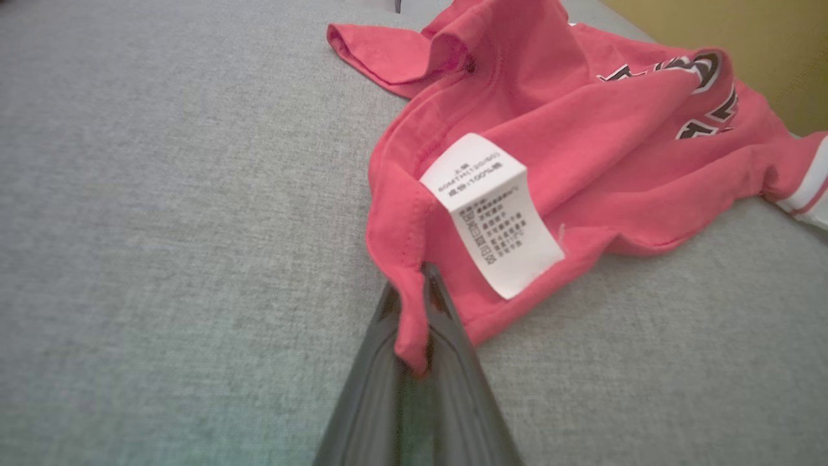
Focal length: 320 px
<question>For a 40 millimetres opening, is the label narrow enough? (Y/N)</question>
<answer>Y.</answer>
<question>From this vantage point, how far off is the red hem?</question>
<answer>The red hem sits 80 millimetres from the camera.</answer>
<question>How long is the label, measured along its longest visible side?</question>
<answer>Lengthwise, the label comes in at around 54 millimetres.</answer>
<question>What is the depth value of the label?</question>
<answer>The photo places the label at a depth of 96 millimetres.</answer>
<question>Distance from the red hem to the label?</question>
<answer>The distance separating the label and the red hem is roughly 38 millimetres.</answer>
